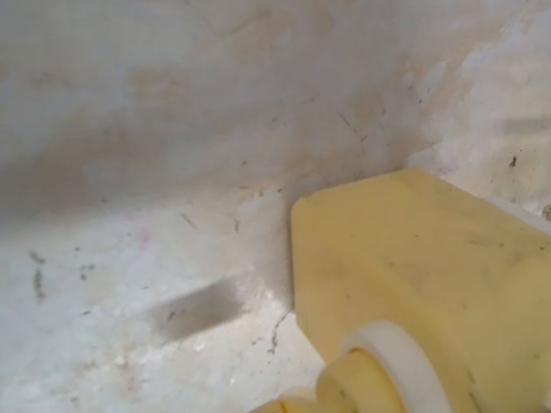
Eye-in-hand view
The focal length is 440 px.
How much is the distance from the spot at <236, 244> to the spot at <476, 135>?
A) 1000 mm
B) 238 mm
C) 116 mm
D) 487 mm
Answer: C) 116 mm
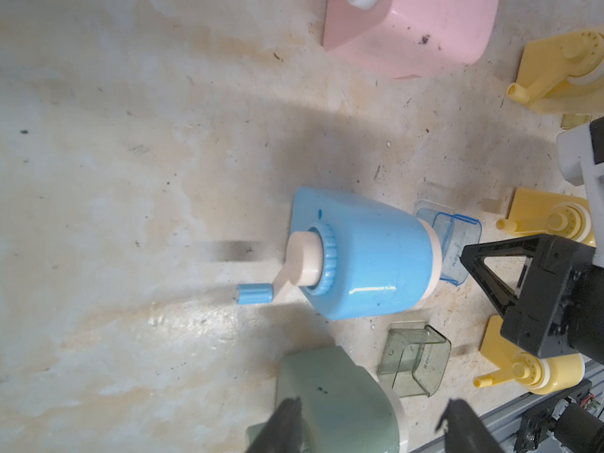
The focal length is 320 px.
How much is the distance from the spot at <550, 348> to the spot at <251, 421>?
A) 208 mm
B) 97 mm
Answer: A) 208 mm
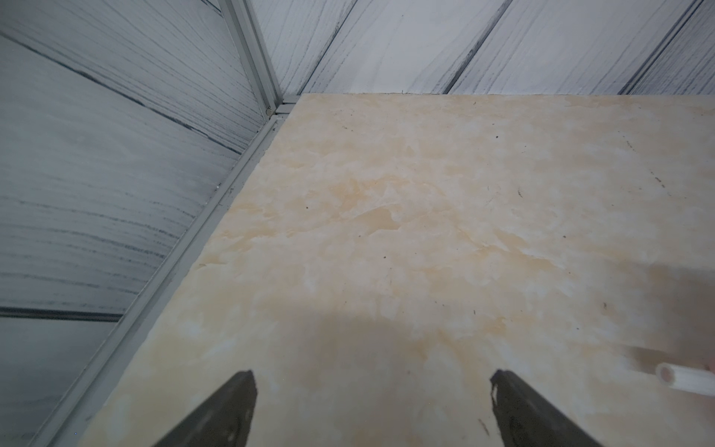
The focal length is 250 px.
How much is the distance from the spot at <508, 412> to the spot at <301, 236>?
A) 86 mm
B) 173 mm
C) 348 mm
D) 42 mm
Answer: B) 173 mm
